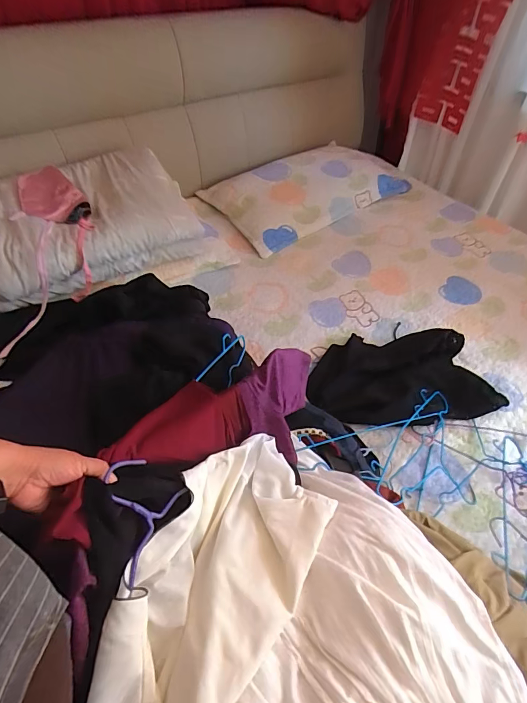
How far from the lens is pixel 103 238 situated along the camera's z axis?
1.089 m

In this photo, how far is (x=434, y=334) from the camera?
101.8 centimetres

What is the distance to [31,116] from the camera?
128.3 cm

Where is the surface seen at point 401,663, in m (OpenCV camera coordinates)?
(0.174, 0.393, 0.477)

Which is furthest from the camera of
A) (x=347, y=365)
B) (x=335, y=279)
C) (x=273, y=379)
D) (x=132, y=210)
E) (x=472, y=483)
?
(x=335, y=279)

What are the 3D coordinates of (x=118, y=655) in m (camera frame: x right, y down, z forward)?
(-0.169, 0.354, 0.453)

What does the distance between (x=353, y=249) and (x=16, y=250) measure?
1.023 metres

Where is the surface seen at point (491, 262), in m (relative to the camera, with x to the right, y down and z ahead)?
(0.810, -0.315, 1.379)

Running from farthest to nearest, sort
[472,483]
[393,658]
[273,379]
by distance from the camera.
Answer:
[472,483] > [273,379] > [393,658]

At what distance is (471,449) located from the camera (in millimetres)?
871

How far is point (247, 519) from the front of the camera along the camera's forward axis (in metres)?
0.610

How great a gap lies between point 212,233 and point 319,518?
3.452 ft

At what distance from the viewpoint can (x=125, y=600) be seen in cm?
47.0

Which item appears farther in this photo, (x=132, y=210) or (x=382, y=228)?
(x=382, y=228)

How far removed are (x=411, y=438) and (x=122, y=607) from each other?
66.1 centimetres

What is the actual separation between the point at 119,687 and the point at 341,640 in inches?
10.75

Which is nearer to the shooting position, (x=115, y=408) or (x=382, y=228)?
(x=115, y=408)

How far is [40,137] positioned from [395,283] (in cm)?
122.5

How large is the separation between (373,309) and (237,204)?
0.638 metres

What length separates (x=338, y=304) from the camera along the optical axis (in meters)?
1.201

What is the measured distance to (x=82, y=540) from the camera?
1.503 feet

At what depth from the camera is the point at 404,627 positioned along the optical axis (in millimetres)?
498

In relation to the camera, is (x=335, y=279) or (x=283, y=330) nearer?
(x=283, y=330)
